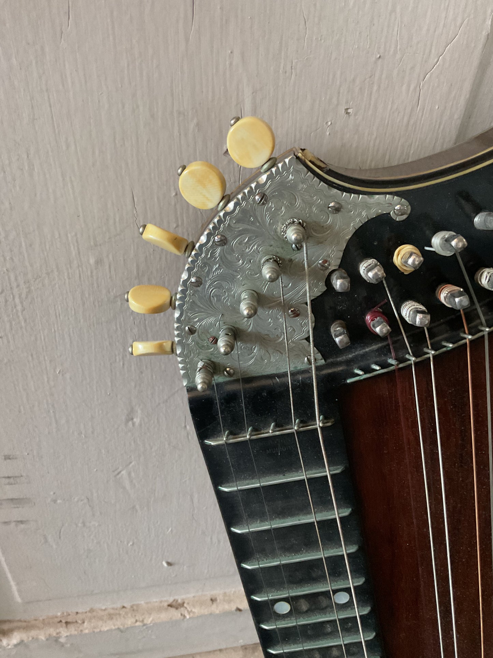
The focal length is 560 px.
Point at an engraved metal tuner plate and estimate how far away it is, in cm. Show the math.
Pixel: (244, 271)
Edges: (187, 383), (324, 184)
Size in the image = √((324 - 187)² + (383 - 184)²) = 242 px
Physical size ≈ 11.0 cm
Distance from the camera = focal length · physical size / size in the image = 560 · 11.0 / 242 = 25.5 cm
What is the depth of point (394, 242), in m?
0.25
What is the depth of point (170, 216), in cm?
29.8
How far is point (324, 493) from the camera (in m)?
0.30
